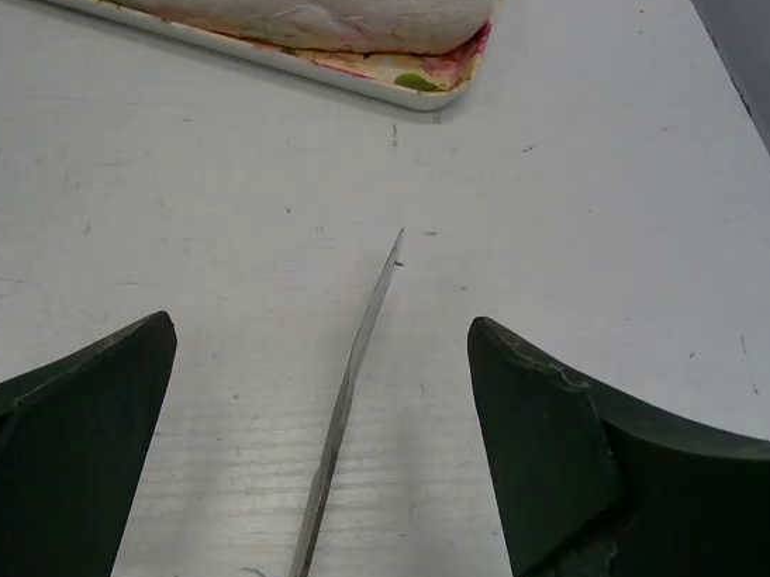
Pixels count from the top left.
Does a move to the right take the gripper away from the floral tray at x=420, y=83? no
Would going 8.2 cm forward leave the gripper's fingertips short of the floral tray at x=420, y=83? yes
